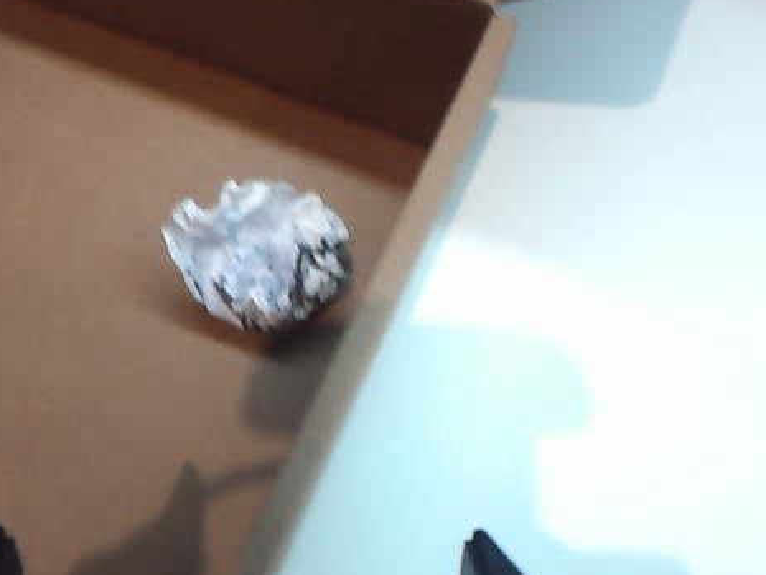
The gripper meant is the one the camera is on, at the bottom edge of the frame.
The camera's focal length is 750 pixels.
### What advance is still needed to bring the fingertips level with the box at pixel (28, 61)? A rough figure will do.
Still 17 centimetres.

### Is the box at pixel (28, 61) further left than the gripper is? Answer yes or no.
yes

